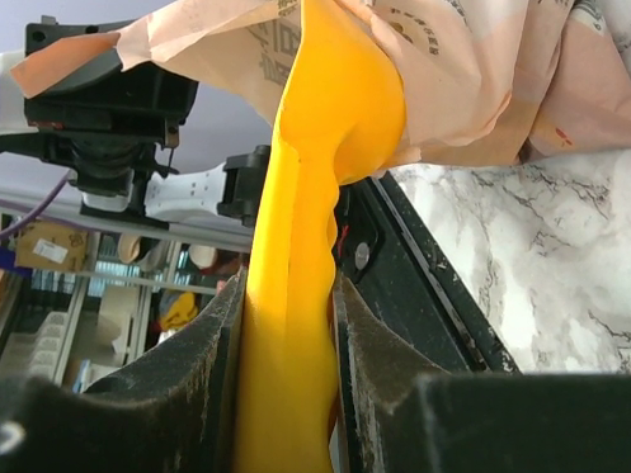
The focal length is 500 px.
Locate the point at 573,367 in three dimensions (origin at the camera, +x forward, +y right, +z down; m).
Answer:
(0.276, 0.143, 0.072)

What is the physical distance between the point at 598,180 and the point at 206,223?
25.68 inches

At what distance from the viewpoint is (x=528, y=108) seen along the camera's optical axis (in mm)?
276

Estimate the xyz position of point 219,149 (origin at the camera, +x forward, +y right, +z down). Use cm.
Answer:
(83.1, -16.2, -14.7)

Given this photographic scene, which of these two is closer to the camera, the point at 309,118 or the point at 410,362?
the point at 410,362

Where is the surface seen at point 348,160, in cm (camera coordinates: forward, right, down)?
(17.5, 1.2, -2.7)

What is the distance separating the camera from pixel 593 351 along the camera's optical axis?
0.872 feet

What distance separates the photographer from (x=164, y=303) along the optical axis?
2758 mm

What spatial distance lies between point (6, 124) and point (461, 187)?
1.080 feet

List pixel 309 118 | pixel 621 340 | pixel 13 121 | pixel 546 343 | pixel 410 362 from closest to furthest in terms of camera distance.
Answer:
pixel 410 362
pixel 309 118
pixel 621 340
pixel 546 343
pixel 13 121

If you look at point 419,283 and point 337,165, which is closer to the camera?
point 337,165

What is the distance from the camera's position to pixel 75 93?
0.304 meters

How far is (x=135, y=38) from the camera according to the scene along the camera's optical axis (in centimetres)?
27.0

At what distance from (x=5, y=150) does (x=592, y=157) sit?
40.5 cm

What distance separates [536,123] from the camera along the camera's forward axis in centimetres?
28.4

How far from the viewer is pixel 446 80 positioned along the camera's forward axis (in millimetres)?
211

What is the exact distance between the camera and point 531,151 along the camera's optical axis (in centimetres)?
31.6

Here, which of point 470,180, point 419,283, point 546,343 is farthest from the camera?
point 419,283

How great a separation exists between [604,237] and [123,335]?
2.632 meters

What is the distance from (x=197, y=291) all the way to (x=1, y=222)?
98.4 cm

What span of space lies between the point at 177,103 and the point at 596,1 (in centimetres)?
26.0

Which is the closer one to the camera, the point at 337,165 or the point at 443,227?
the point at 337,165

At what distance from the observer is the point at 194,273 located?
2759 mm
